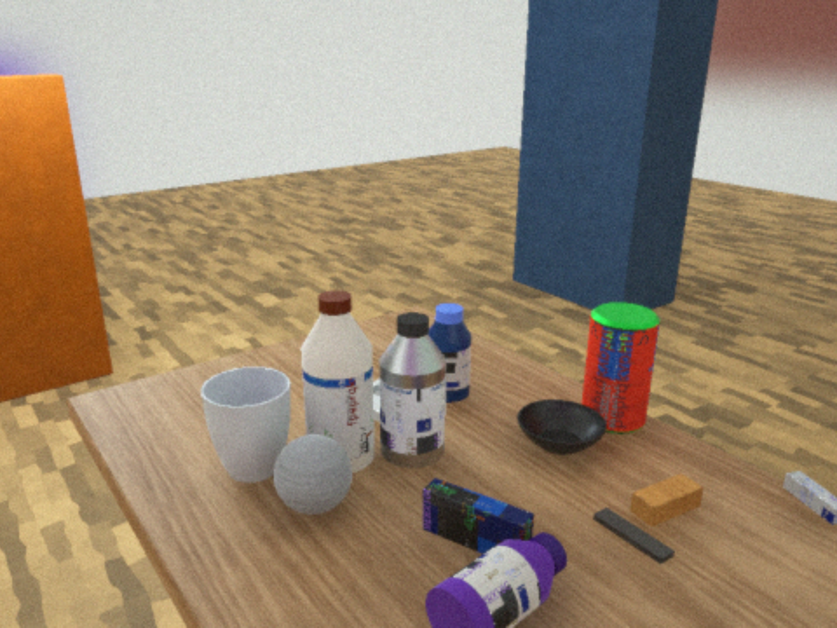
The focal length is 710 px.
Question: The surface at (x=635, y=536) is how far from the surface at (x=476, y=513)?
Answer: 5.3 inches

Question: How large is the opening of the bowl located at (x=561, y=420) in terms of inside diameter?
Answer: 3.3 inches

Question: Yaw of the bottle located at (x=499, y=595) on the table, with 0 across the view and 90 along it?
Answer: 43 degrees

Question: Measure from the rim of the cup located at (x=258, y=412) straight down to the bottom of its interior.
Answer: 3.3 inches

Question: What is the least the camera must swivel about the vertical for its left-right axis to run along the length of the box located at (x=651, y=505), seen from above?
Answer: 30 degrees

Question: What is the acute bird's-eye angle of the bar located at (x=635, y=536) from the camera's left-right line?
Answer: 54 degrees

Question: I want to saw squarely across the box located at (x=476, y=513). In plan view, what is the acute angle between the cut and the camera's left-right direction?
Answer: 59 degrees

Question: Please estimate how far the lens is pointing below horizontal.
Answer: 22 degrees

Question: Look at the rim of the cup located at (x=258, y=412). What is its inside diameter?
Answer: 3.0 inches

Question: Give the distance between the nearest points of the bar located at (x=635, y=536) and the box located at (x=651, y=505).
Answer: 0.6 inches

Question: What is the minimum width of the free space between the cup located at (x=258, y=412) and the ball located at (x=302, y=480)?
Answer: 0.8 inches

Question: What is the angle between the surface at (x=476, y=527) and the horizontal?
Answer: 90 degrees

